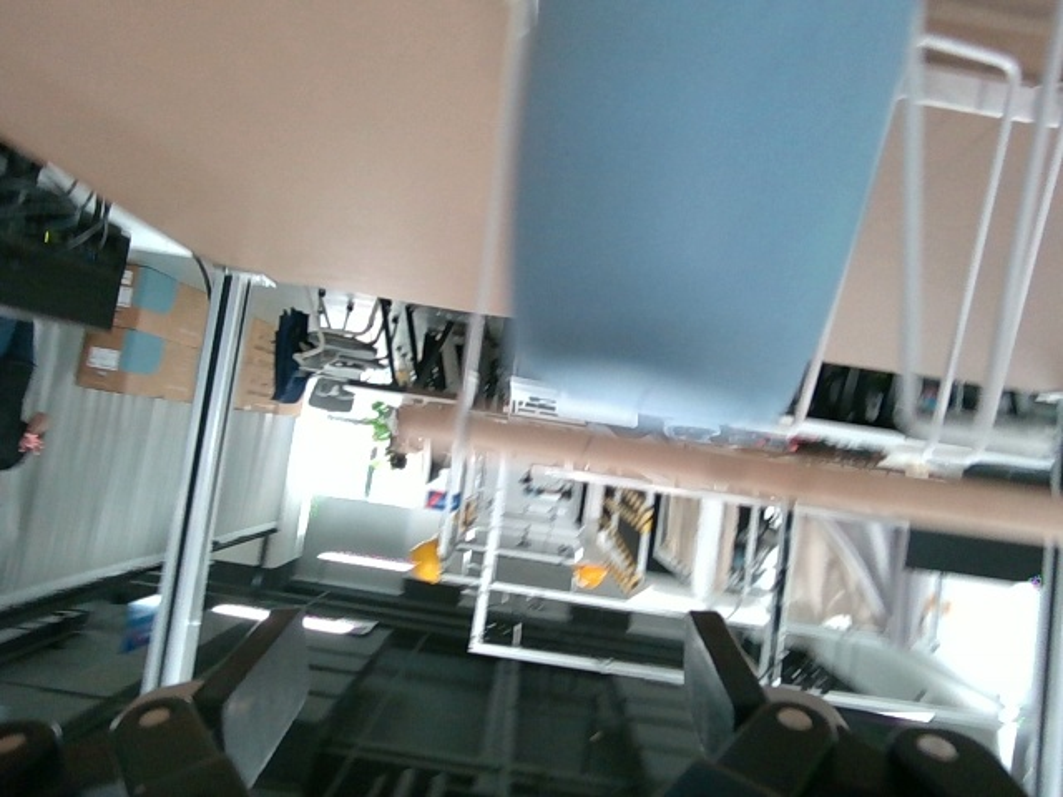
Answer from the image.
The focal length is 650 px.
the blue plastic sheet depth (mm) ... 183
